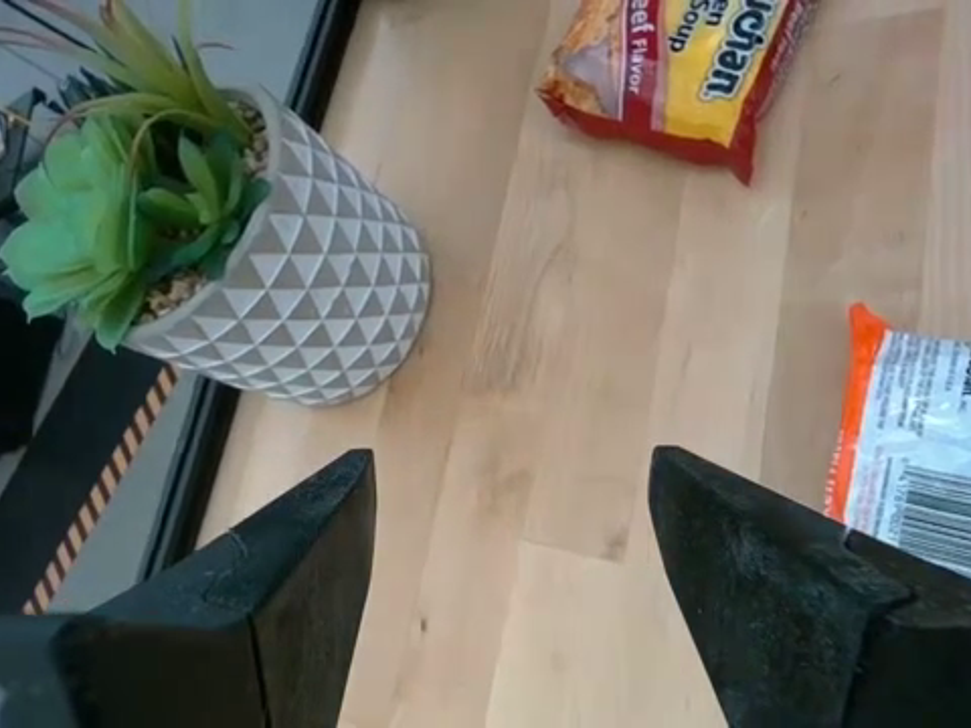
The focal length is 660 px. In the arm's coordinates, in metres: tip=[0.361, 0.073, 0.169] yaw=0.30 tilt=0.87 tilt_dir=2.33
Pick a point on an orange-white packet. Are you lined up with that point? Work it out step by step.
Orange-white packet: at (967, 451)
Going straight down, the gripper lands at: (699, 575)
Gap right in the image ≈ 0.088 m
Gap up in the image ≈ 0.028 m
Image right, in the arm's axes = (cos(yaw), sin(yaw)) = (cos(0.30), sin(0.30)) = (0.955, 0.296)
Image up, in the arm's axes = (-sin(yaw), cos(yaw)) = (-0.296, 0.955)
Move = gap right · image right + gap up · image up = 0.088 · (0.955, 0.296) + 0.028 · (-0.296, 0.955) = (0.076, 0.053) m
Target = tip + move = (0.361, 0.073) + (0.076, 0.053) = (0.437, 0.126) m
Distance to move = √(0.076² + 0.053²) = 0.093 m
Lined up (within 0.02 m)? 0.093 ≥ 0.02, so no
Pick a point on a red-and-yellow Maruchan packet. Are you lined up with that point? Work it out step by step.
Red-and-yellow Maruchan packet: at (666, 71)
Going straight down, the gripper lands at: (699, 575)
Gap right in the image ≈ 0.024 m (measured parallel to the ground, though from here the point appears left of the landing spot)
Gap up in the image ≈ 0.203 m
Image right, in the arm's axes = (cos(yaw), sin(yaw)) = (cos(0.30), sin(0.30)) = (0.955, 0.296)
Image up, in the arm's axes = (-sin(yaw), cos(yaw)) = (-0.296, 0.955)
Move = gap right · image right + gap up · image up = 0.024 · (0.955, 0.296) + 0.203 · (-0.296, 0.955) = (-0.037, 0.201) m
Target = tip + move = (0.361, 0.073) + (-0.037, 0.201) = (0.324, 0.274) m
Distance to move = √((-0.037)² + 0.201²) = 0.204 m
Lined up (within 0.02 m)? 0.204 ≥ 0.02, so no
